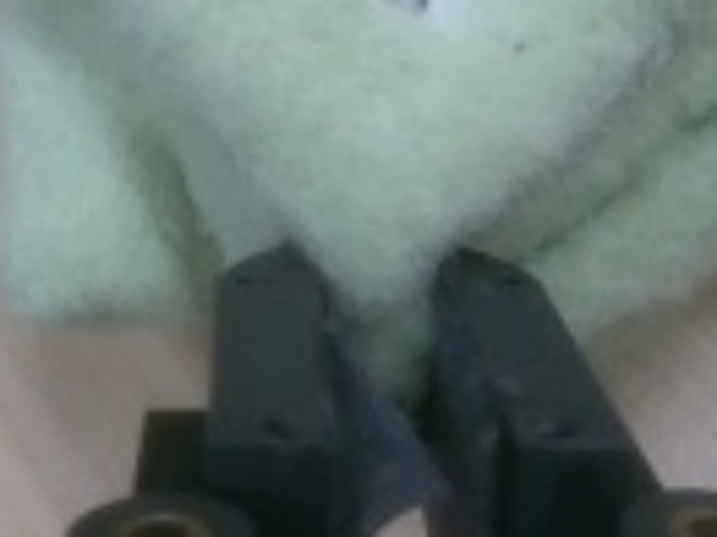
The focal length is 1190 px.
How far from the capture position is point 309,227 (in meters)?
0.090

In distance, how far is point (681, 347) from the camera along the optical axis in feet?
0.471

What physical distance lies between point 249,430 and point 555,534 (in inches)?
0.79

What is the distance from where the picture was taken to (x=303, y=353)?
8.1 cm

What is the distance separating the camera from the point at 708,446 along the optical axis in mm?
139

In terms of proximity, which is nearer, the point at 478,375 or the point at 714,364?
the point at 478,375

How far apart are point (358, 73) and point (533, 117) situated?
0.047 ft

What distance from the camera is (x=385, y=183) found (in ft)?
0.293

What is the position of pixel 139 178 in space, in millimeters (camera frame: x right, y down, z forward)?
(-18, -7, 98)

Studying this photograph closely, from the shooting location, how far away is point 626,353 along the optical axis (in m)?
0.143

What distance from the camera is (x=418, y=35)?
0.320 ft

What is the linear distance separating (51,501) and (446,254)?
0.225 ft

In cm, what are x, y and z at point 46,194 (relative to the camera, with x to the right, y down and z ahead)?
(-2.6, -0.6, 9.8)

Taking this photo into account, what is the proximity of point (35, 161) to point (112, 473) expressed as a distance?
52 mm

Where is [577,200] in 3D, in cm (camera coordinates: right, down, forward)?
(1.8, -0.6, 10.2)

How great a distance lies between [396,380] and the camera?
0.092 metres

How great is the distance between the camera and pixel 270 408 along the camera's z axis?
7.4cm
